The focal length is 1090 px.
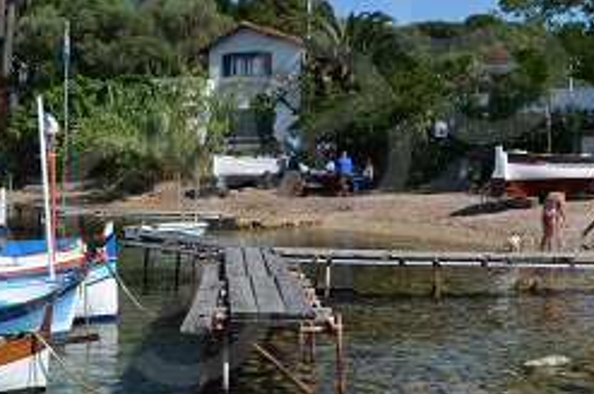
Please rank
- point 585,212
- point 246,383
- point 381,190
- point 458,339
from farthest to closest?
point 381,190 → point 585,212 → point 458,339 → point 246,383

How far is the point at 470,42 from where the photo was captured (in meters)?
63.0

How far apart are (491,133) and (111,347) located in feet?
115

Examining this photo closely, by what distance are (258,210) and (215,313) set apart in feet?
101

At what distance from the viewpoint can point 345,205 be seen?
4892cm

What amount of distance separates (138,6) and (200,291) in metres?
55.5

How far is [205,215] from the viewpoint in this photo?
47351 millimetres

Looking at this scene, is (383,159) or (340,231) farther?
(383,159)

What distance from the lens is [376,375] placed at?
1980 centimetres

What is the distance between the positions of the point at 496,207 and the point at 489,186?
2144 millimetres

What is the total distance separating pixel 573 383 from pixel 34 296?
10338mm

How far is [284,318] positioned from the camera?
18.0 metres

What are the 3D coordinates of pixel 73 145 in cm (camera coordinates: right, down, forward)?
(-1209, -279, 5836)

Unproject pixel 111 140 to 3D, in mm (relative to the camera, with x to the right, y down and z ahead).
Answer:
(-9584, -2924, 55979)

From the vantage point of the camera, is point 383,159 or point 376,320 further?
point 383,159

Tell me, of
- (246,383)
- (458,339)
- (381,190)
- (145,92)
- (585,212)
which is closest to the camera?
(246,383)

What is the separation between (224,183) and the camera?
5632 cm

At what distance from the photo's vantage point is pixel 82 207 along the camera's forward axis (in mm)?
53846

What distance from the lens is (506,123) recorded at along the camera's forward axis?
178 ft

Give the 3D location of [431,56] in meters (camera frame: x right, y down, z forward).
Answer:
(7.28, -7.65, 59.73)

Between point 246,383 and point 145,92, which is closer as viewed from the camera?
point 246,383

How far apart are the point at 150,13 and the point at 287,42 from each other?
12250 mm

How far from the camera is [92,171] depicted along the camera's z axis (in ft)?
194
